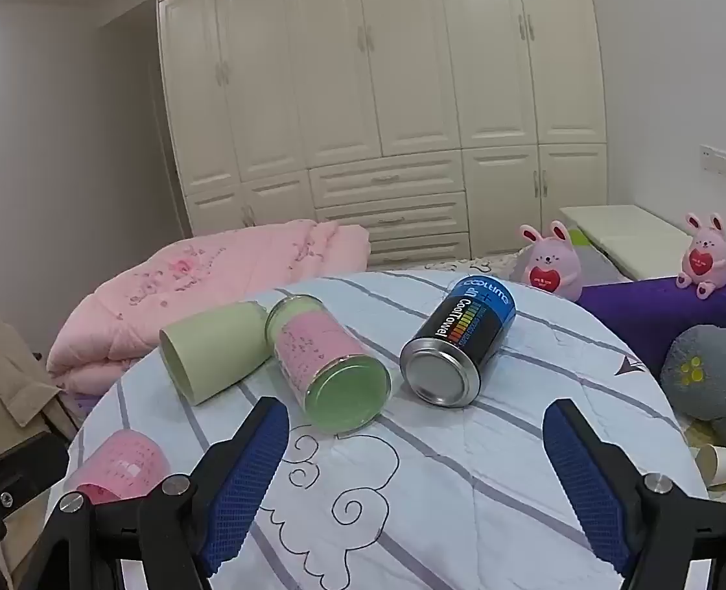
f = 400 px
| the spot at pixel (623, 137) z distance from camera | 1.503 meters |
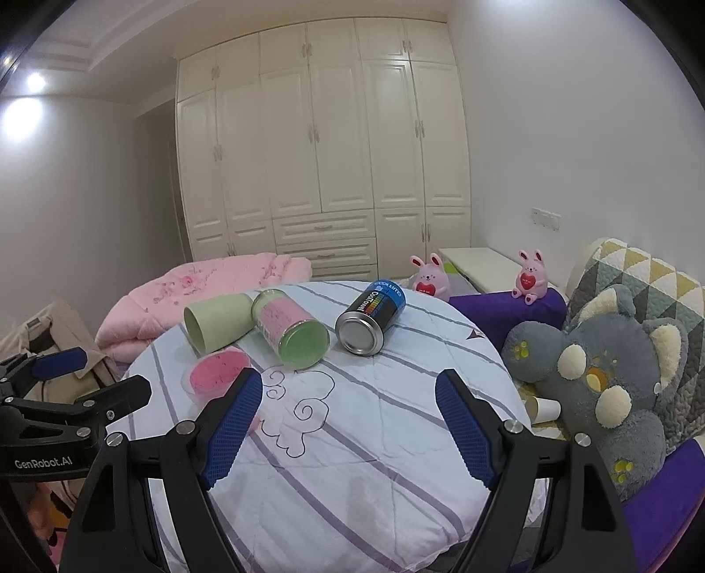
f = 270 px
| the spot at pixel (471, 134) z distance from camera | 1.630 meters |
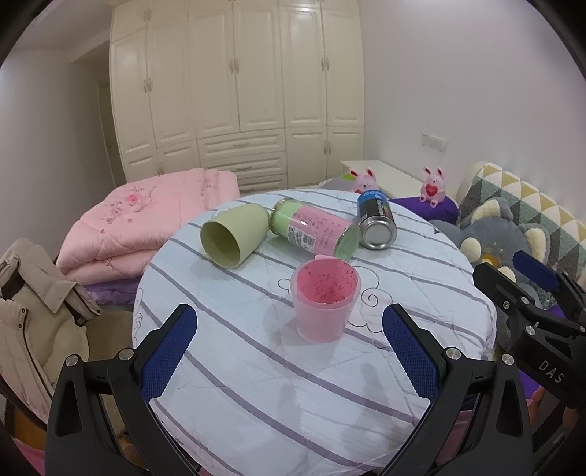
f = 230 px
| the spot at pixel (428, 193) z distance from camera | 0.797 meters |
